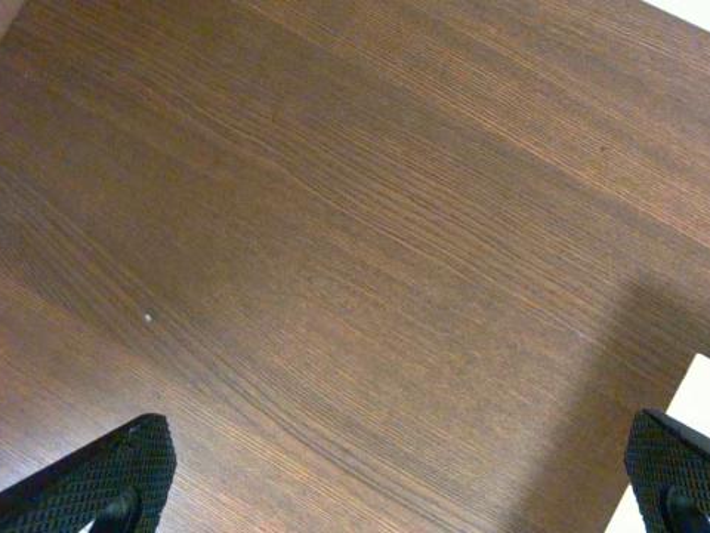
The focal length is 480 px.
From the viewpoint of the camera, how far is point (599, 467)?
315 mm

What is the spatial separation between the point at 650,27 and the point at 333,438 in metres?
0.39

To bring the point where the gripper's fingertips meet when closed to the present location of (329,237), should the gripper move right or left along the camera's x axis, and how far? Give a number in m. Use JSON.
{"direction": "left", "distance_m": 0.027}

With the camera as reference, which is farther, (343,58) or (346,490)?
(343,58)

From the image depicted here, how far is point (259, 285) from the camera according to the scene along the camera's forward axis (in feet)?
1.22

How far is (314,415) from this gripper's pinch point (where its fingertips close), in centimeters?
27.1

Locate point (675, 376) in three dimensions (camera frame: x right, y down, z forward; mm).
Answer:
(224, 77, 313)

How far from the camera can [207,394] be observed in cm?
36.7

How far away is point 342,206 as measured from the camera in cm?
36.7

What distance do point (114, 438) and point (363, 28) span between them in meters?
0.37

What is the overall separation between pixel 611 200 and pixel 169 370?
0.35 meters

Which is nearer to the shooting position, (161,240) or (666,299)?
(666,299)

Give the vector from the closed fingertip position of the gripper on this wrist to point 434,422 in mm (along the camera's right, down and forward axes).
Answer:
(48, 77, 243)

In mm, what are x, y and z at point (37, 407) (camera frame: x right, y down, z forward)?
(-239, 107, 388)

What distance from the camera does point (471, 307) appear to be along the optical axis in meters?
0.34

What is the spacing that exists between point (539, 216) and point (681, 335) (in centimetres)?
13.0

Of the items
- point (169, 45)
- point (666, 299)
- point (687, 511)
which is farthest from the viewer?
point (169, 45)

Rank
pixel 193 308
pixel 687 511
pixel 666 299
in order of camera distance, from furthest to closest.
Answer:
1. pixel 193 308
2. pixel 666 299
3. pixel 687 511

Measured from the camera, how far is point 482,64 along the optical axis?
0.36 m

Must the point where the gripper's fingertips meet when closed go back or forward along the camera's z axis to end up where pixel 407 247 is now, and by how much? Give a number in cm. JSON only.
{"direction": "forward", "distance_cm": 26.1}

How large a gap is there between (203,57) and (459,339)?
11.92 inches

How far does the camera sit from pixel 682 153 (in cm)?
32.9

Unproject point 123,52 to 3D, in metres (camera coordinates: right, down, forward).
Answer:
(-0.188, -0.175, 0.413)

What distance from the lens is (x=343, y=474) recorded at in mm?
344

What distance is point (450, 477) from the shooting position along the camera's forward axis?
0.33 m

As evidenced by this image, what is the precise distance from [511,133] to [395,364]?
19.2 cm

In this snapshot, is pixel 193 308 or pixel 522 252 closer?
pixel 522 252
